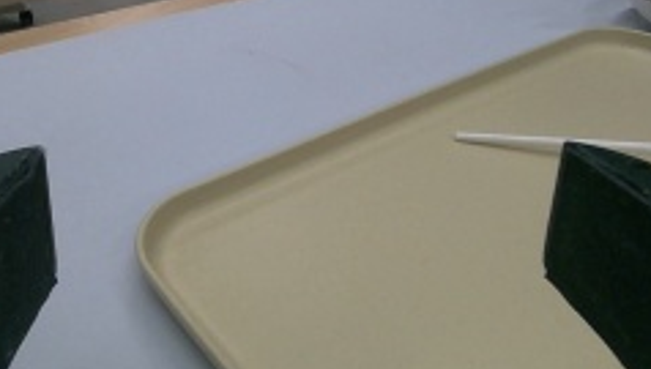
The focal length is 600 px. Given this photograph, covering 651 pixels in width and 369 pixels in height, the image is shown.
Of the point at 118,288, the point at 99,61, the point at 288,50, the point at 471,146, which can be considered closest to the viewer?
the point at 118,288

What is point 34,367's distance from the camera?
18.2 centimetres

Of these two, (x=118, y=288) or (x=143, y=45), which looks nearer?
(x=118, y=288)

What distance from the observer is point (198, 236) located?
23.8 centimetres

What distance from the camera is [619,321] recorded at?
3.65 inches

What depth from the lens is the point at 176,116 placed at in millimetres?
320

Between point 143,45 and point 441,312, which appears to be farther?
point 143,45

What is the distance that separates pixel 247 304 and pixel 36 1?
4.459 feet

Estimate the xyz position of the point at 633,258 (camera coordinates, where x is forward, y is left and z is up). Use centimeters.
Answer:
(8.8, -4.1, -1.0)

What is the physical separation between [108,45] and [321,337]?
28.7 cm

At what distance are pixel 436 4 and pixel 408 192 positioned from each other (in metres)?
0.276

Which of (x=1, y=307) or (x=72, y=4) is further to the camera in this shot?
(x=72, y=4)

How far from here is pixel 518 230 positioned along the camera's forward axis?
257 mm

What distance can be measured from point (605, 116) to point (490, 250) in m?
0.146

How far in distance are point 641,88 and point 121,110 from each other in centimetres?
30.4

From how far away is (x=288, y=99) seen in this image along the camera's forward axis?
34.4cm

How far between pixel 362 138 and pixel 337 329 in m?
0.121

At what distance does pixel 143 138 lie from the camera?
29.9cm

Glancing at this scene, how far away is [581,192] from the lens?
9.8 centimetres

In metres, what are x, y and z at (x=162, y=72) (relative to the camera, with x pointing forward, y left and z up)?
(0.365, 0.104, 0.072)

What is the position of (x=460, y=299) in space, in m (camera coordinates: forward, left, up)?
(0.224, -0.047, -0.040)

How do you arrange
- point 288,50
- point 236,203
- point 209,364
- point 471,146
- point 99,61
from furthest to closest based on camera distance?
point 288,50, point 99,61, point 471,146, point 236,203, point 209,364

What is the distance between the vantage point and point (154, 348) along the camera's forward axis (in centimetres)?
19.4
